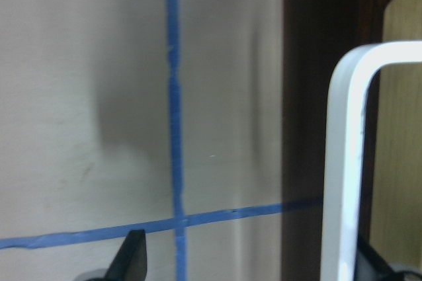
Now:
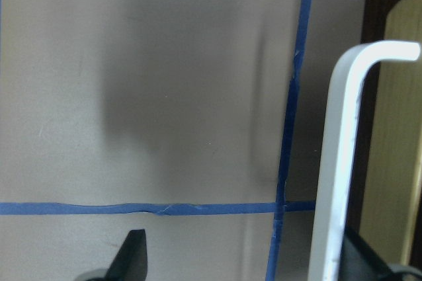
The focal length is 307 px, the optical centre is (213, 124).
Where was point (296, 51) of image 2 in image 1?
[172, 45]
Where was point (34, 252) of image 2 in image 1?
out of view
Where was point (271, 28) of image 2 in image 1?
[135, 22]
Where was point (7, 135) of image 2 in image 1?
out of view
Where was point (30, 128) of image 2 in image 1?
out of view
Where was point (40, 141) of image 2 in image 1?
out of view
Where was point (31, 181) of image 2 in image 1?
out of view
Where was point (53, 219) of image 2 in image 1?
out of view
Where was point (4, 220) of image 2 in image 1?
out of view
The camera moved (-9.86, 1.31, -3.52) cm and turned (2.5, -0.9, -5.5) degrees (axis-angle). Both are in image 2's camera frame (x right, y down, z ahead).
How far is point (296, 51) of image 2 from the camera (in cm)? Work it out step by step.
Same point in image 1: (172, 45)
Lens distortion: small
Corrected for the turn = (172, 45) rotated by (-2.5, 0.9, 5.5) degrees = (184, 56)
Parallax in x = 184 - 296 = -112 px
Pixels from centre = 184 - 213 = -29 px
Depth = (focal length * move right - pixels from centre * move ahead) / parallax = (307 * (-9.86) - (-29) * (-3.52)) / (-112) = (-3027.02 - 102.08) / (-112) = -3129.1 / (-112) = 27.9 cm
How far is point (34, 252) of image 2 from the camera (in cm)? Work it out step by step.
Same point in image 1: out of view, so can't triangulate
Depth ≈ 24.8 cm
